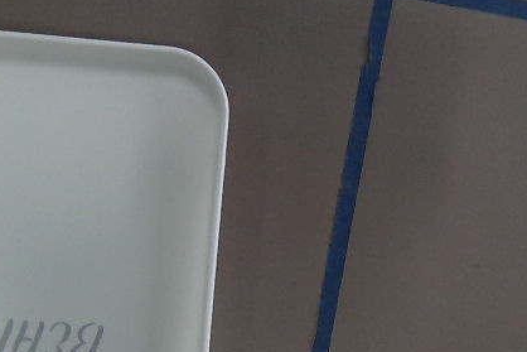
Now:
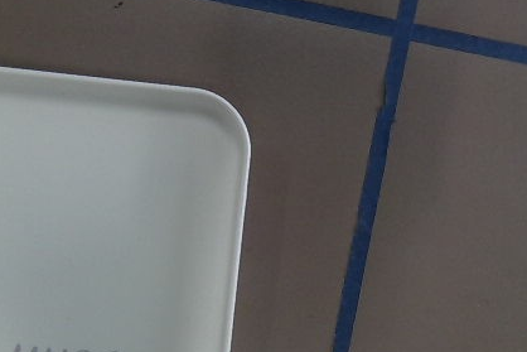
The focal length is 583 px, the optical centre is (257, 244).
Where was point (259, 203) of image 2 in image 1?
[239, 168]
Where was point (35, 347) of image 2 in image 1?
[12, 320]
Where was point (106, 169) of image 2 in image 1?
[79, 134]
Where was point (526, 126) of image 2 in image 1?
[516, 83]
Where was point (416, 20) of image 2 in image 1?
out of view
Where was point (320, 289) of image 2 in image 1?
[304, 256]
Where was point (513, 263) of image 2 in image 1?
[504, 225]
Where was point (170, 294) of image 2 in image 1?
[149, 263]
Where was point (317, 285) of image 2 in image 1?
[300, 252]
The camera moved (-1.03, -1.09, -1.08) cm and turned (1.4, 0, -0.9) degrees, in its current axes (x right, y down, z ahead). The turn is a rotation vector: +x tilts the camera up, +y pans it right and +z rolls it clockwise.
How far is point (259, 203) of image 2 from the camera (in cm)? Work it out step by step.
In image 1: (239, 168)
Lens distortion: small
With the camera's turn undone = (239, 168) rotated by (-1.4, 0, 0.9) degrees = (240, 182)
Disparity in y = 182 - 203 = -21 px
Pixels from centre = 182 - 244 = -62 px
Depth = (focal length * move down - pixels from centre * move ahead) / disparity = (583 * (-1.09) - (-62) * (-1.08)) / (-21) = (-635.47 - 66.96) / (-21) = -702.43 / (-21) = 33.4 cm
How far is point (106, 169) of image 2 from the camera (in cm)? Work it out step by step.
In image 1: (79, 134)
Lens distortion: small
With the camera's turn undone = (79, 134) rotated by (-1.4, 0, 0.9) degrees = (81, 146)
Disparity in x = 81 - 106 = -25 px
Pixels from centre = 81 - 257 = -176 px
Depth = (focal length * move right - pixels from centre * move ahead) / disparity = (583 * (-1.03) - (-176) * (-1.08)) / (-25) = (-600.49 - 190.08) / (-25) = -790.57 / (-25) = 31.6 cm
